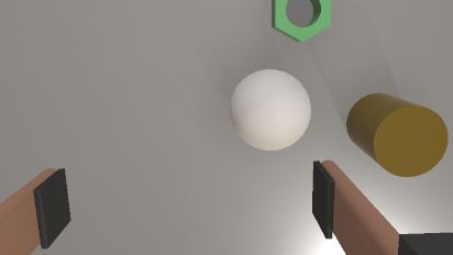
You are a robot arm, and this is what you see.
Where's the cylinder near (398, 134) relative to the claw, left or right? right
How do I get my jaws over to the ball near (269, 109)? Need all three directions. 0.040 m right, 0.005 m up, 0.096 m forward
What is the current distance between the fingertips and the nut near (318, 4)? about 0.173 m
